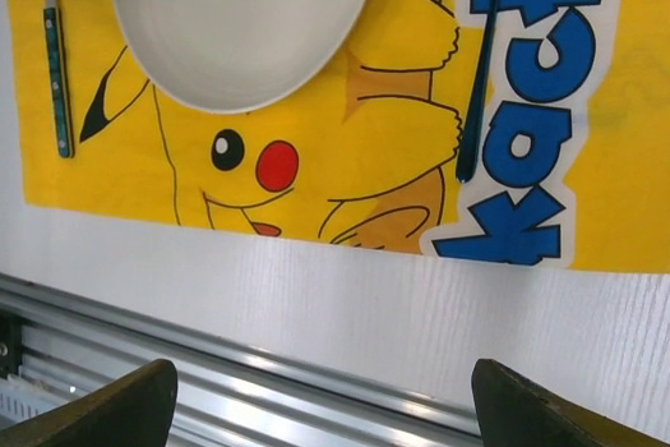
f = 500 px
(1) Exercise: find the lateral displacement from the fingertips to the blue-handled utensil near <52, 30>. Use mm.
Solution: Left 218 mm.
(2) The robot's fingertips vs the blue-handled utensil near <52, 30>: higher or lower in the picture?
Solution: Lower.
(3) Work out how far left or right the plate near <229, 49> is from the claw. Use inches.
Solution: Left 2.6 in.
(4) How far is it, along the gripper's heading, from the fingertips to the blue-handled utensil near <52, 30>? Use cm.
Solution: 33.0 cm.
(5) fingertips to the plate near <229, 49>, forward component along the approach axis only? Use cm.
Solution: 26.1 cm.
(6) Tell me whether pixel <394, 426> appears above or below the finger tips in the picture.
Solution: Below.
